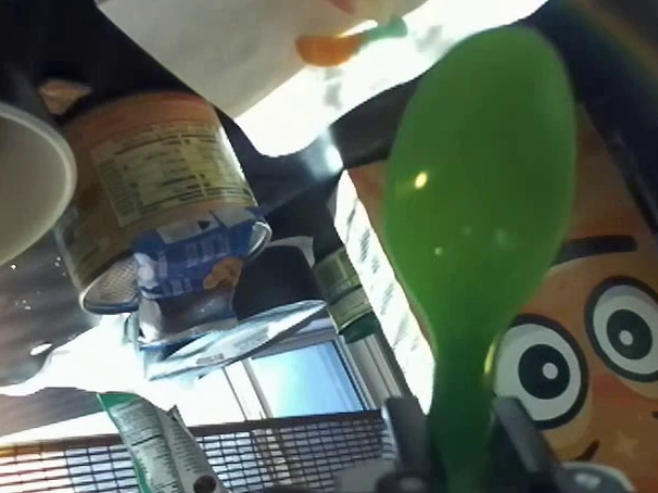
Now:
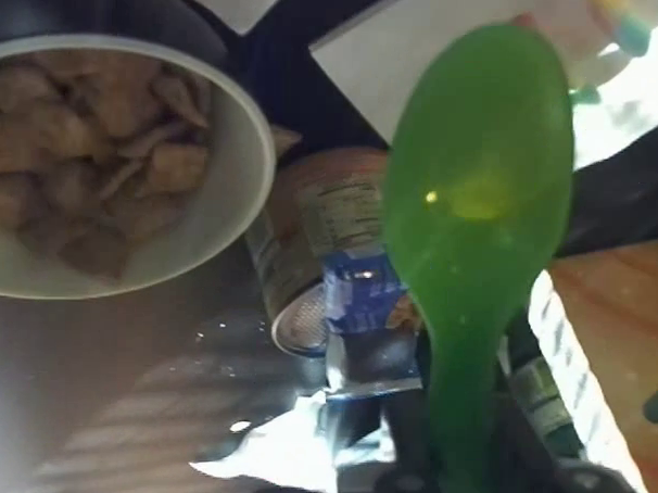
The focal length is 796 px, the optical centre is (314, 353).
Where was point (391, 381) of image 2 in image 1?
[206, 324]
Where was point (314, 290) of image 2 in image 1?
[123, 261]
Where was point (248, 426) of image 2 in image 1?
[49, 347]
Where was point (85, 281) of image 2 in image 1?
out of view
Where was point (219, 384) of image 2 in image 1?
[13, 318]
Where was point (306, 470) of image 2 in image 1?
[115, 376]
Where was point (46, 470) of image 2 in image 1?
out of view
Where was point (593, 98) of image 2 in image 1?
[399, 28]
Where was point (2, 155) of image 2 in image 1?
out of view
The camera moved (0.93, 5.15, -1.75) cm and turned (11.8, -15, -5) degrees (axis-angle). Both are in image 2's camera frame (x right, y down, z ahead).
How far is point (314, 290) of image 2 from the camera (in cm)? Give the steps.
In image 1: (123, 261)
Lens distortion: small
Without the rotation = (123, 261) rotated by (-11.8, 15, 5) degrees = (337, 420)
Disparity in y = 420 - 290 = 130 px
Pixels from centre = 420 - 353 = 67 px
Depth = (focal length · move down - pixels from centre · move ahead) / disparity = (796 · 5.15 - 67 · (-1.75)) / 130 = (4099.4 - (-117.25)) / 130 = 4216.65 / 130 = 32.4 cm
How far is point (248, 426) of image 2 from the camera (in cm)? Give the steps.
In image 1: (49, 347)
Lens distortion: small
Without the rotation = (49, 347) rotated by (-11.8, 15, 5) degrees = (259, 496)
Disparity in y = 496 - 426 = 70 px
Pixels from centre = 496 - 353 = 143 px
Depth = (focal length · move down - pixels from centre · move ahead) / disparity = (796 · 5.15 - 143 · (-1.75)) / 70 = (4099.4 - (-250.25)) / 70 = 4349.65 / 70 = 62.1 cm
